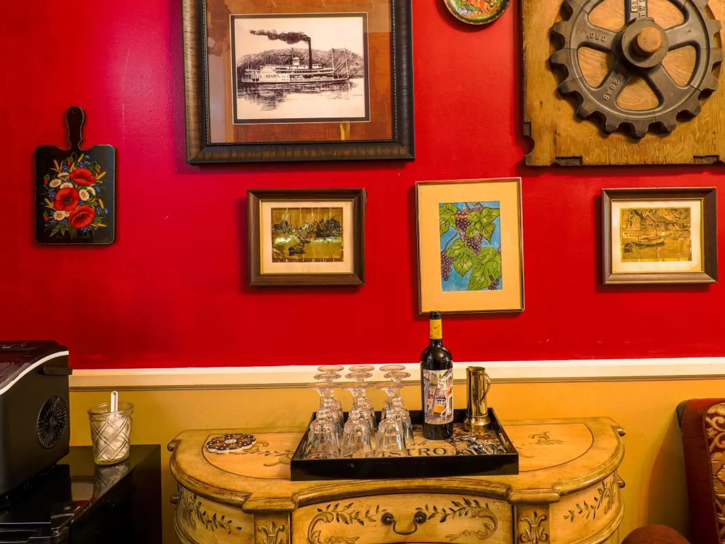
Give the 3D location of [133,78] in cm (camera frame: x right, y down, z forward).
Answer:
(-82, -70, 211)

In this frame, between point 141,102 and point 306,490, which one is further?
point 141,102

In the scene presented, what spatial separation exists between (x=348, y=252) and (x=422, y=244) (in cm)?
27

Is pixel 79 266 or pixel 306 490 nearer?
pixel 306 490

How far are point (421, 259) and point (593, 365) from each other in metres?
0.72

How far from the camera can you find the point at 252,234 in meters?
2.07

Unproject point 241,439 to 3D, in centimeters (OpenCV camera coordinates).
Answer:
(-38, 53, 189)

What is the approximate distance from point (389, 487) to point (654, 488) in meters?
1.13

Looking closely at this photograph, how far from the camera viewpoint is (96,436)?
190 centimetres

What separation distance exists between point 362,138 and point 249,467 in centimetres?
113

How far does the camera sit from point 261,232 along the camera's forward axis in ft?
6.85

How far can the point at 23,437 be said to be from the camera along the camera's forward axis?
65.7 inches

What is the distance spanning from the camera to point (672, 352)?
2.03 m

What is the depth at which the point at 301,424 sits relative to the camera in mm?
2117

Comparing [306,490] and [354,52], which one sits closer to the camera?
[306,490]

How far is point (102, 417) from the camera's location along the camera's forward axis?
1.88m

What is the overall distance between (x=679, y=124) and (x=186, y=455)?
6.49 ft

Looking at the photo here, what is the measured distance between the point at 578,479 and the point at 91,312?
172 cm

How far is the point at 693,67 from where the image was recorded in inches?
75.8

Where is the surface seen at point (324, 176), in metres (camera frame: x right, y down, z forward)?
(-0.13, -0.35, 2.08)

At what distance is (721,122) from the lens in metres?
1.94
